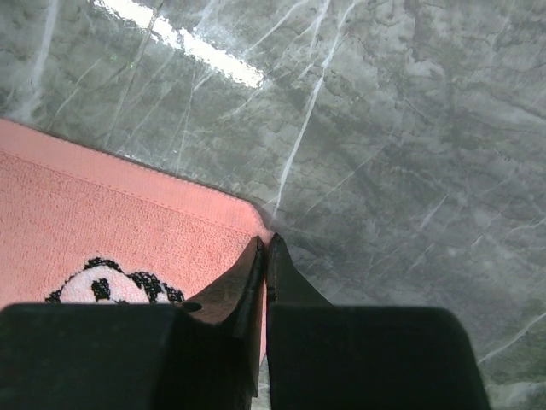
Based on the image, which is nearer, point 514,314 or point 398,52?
point 398,52

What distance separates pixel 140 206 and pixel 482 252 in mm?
152

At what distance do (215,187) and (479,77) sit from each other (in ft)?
0.372

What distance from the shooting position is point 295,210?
0.478 feet

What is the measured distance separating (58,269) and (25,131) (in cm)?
6.5

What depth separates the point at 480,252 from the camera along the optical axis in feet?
0.481

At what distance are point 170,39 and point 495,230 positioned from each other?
0.510 feet

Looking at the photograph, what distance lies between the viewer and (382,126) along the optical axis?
0.134 metres

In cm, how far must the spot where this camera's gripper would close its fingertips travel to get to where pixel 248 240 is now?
0.9

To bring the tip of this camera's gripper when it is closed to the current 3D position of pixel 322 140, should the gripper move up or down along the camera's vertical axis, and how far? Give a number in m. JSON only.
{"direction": "up", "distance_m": 0.044}

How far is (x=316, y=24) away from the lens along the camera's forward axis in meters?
0.125

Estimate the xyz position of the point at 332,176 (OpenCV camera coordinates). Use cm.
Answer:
(2.2, -1.1, 14.1)

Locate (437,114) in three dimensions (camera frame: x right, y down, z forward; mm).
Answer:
(62, -35, 131)

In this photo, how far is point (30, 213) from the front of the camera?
0.494 feet

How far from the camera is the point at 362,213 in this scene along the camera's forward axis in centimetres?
14.4

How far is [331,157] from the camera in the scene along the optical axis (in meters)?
0.138

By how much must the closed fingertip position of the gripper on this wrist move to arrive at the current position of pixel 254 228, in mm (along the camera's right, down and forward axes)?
(-6, -7, -2)

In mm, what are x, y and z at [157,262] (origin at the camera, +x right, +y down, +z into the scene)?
(-56, 27, 155)

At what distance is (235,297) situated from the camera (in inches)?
3.19

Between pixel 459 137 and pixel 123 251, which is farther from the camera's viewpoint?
pixel 123 251

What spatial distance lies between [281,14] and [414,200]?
0.298ft

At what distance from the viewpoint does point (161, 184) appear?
0.475ft

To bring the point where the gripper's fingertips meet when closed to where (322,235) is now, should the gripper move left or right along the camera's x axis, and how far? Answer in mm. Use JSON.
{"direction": "right", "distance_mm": 24}

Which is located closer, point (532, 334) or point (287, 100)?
point (287, 100)

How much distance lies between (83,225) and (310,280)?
10.7cm
